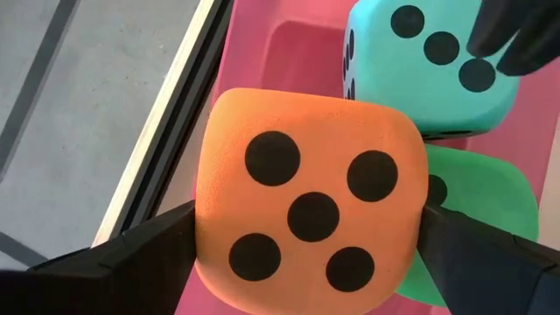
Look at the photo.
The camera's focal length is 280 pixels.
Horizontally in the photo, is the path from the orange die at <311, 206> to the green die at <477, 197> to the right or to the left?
right
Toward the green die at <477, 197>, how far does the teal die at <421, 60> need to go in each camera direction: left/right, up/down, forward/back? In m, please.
0.023 right / 0.055 down / 0.000 back
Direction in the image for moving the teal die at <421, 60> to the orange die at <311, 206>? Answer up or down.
down
